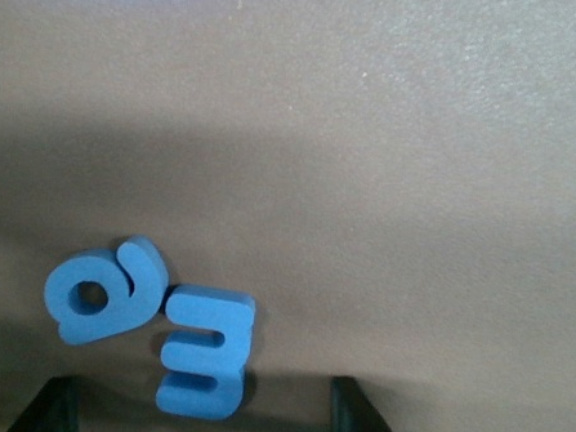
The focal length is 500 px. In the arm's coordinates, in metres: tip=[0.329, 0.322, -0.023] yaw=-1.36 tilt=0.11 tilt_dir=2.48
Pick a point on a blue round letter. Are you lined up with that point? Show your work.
Blue round letter: at (106, 288)
Going straight down, the gripper lands at: (204, 388)
Gap right in the image ≈ -0.022 m
Gap up in the image ≈ 0.044 m
Image right, in the arm's axes = (cos(yaw), sin(yaw)) = (cos(-1.36), sin(-1.36)) = (0.209, -0.978)
Image up, in the arm's axes = (-sin(yaw), cos(yaw)) = (0.978, 0.209)
Move = gap right × image right + gap up × image up = -0.022 × (0.209, -0.978) + 0.044 × (0.978, 0.209) = (0.038, 0.031) m
Target = tip + move = (0.329, 0.322) + (0.038, 0.031) = (0.367, 0.353) m
Length of the move = √(0.038² + 0.031²) = 0.049 m
Lined up (within 0.02 m)? 0.049 ≥ 0.02, so no
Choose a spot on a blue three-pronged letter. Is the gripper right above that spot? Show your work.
Blue three-pronged letter: at (201, 353)
Going straight down, the gripper lands at: (204, 388)
Gap right in the image ≈ 0.003 m
Gap up in the image ≈ 0.024 m
Image right, in the arm's axes = (cos(yaw), sin(yaw)) = (cos(-1.36), sin(-1.36)) = (0.209, -0.978)
Image up, in the arm's axes = (-sin(yaw), cos(yaw)) = (0.978, 0.209)
Move = gap right × image right + gap up × image up = 0.003 × (0.209, -0.978) + 0.024 × (0.978, 0.209) = (0.024, 0.002) m
Target = tip + move = (0.329, 0.322) + (0.024, 0.002) = (0.353, 0.324) m
Length of the move = √(0.024² + 0.002²) = 0.024 m
Lined up (within 0.02 m)? 0.024 ≥ 0.02, so no
